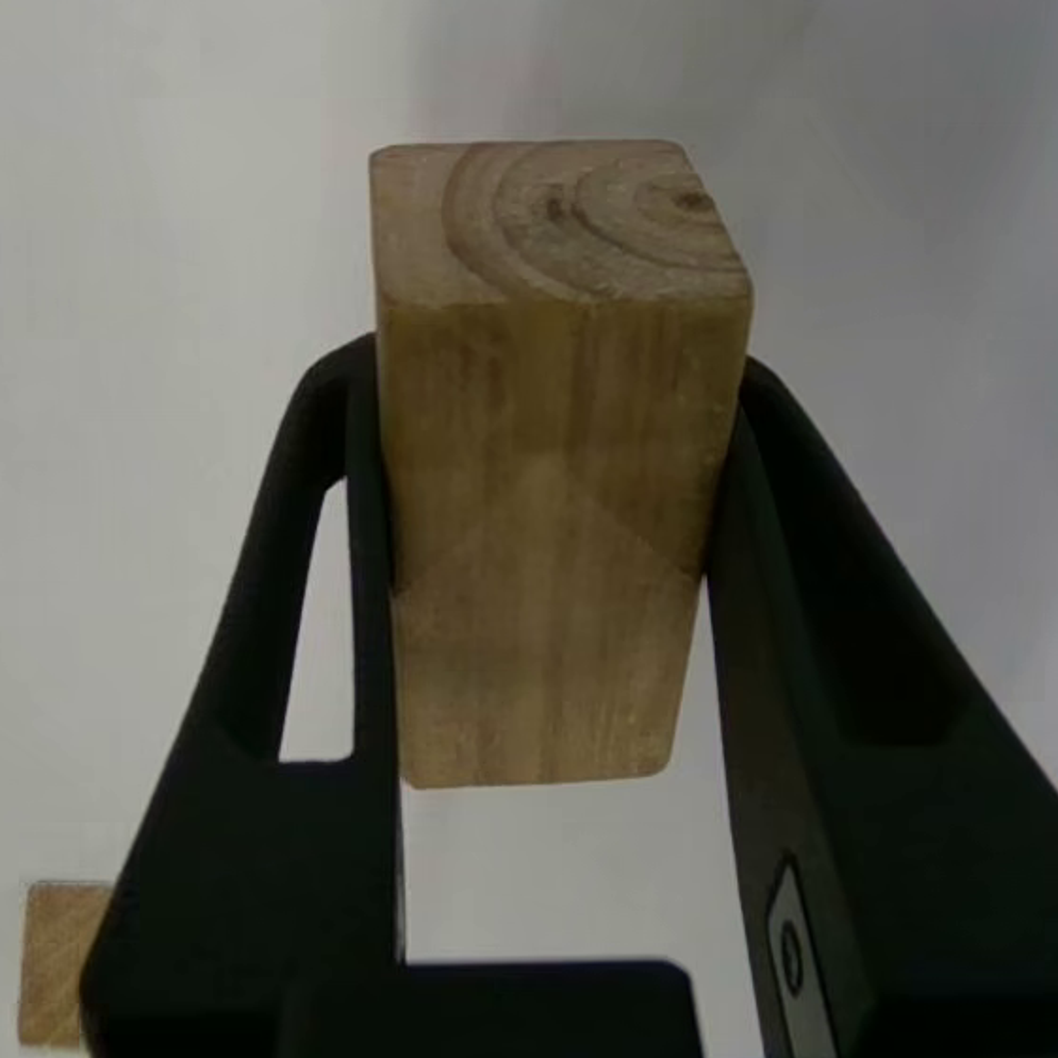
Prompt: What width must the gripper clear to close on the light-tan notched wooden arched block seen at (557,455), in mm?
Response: 29 mm

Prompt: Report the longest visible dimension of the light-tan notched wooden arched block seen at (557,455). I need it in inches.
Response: 2.5 in

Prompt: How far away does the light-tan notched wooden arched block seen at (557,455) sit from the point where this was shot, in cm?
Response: 10.3 cm

